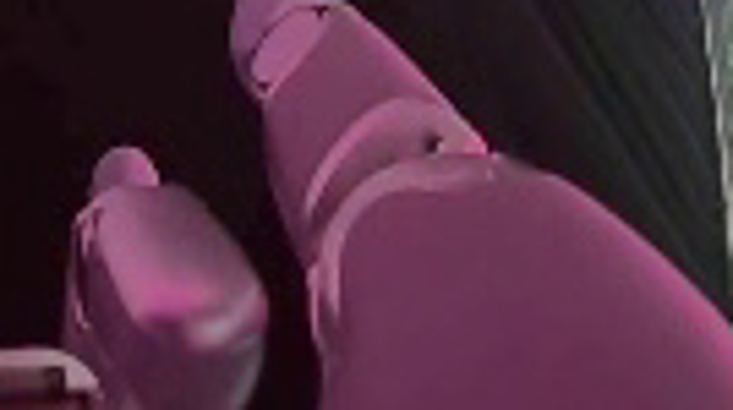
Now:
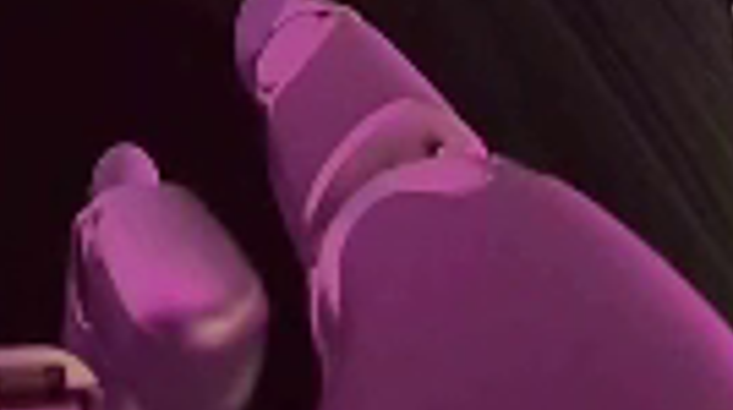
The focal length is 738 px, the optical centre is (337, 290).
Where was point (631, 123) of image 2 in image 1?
[591, 99]
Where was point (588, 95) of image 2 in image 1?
[547, 69]
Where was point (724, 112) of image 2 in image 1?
[686, 95]
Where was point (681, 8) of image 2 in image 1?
out of view
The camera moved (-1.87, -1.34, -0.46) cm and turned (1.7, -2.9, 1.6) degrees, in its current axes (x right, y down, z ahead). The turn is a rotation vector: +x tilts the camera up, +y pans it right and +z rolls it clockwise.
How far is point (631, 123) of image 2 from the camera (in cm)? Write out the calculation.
In image 1: (591, 99)
Lens distortion: too large to triangulate
Estimated depth ≈ 156.9 cm
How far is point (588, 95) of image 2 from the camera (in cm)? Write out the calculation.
In image 1: (547, 69)
Lens distortion: too large to triangulate
Estimated depth ≈ 147.2 cm
